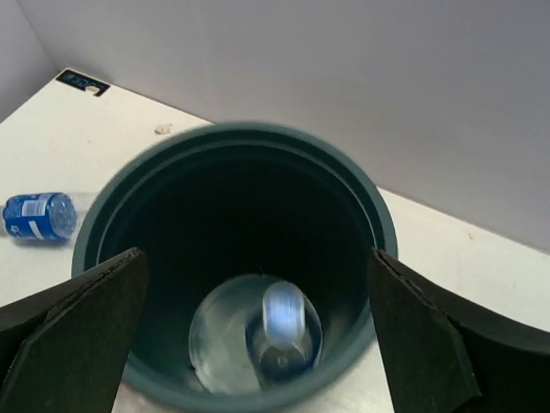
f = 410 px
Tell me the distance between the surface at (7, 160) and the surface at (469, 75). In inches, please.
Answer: Best guess: 26.8 inches.
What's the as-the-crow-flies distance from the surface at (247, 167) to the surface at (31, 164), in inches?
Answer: Roughly 18.1 inches.
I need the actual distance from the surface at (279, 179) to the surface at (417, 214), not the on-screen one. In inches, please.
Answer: Roughly 11.3 inches in a straight line.
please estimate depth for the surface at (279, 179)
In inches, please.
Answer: 15.1 inches or so.
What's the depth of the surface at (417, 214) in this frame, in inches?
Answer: About 23.1 inches.
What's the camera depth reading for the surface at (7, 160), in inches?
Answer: Estimated at 26.0 inches.
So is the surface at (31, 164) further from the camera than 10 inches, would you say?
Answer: Yes
